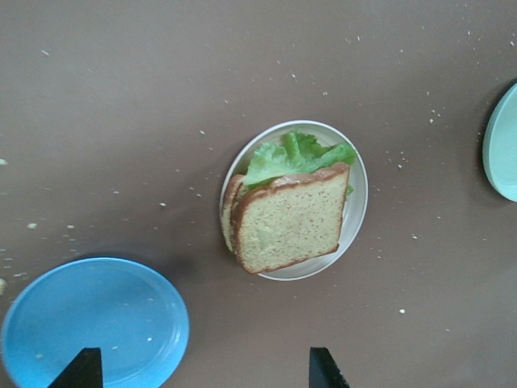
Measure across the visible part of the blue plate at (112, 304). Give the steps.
Physical size ≈ 19.8 cm
Edges: (11, 307), (182, 355)
Apparent size = √((182 - 11)² + (355 - 307)²) = 178 px
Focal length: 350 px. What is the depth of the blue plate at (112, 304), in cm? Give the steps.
Distance from the camera = focal length · physical size / apparent size = 350 · 19.8 / 178 = 38.9 cm
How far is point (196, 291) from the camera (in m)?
0.442
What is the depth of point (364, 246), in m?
0.504
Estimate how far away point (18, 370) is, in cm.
38.0
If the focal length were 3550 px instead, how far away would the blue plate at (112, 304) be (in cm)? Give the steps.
Distance from the camera = focal length · physical size / apparent size = 3550 · 19.8 / 178 = 394.9 cm
